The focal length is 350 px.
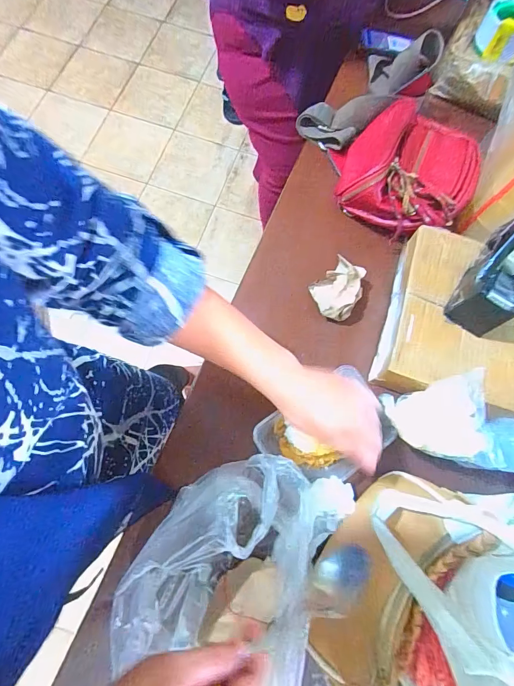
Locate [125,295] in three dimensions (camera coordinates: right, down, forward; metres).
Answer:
(-0.108, -0.039, 0.286)

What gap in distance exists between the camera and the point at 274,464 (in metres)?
0.38

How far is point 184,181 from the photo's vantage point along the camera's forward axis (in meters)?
1.45

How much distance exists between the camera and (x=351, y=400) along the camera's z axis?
0.35 metres

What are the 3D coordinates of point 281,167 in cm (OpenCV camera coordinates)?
(6.8, -48.6, 95.8)

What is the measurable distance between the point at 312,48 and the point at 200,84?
911mm

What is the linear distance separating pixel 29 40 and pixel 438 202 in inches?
83.91

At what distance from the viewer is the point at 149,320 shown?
30.0cm

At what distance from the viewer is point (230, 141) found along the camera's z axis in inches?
60.36

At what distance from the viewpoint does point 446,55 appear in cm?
62.8

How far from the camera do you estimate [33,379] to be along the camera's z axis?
0.22 meters

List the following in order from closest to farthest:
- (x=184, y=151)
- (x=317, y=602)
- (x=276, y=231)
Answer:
(x=317, y=602)
(x=276, y=231)
(x=184, y=151)

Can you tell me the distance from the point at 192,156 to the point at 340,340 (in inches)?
51.41

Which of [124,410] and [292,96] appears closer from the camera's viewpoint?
[124,410]

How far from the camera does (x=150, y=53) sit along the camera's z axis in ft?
5.46

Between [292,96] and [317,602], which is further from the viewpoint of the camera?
[292,96]

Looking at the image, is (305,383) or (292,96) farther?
(292,96)

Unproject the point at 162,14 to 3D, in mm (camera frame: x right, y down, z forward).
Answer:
(-458, -1592, 1679)

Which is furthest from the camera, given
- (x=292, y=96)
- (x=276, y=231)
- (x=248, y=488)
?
(x=292, y=96)

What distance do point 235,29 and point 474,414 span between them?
88.7cm

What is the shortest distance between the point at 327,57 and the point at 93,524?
1.12 metres

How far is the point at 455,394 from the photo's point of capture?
422 mm

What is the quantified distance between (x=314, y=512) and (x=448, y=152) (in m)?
0.59
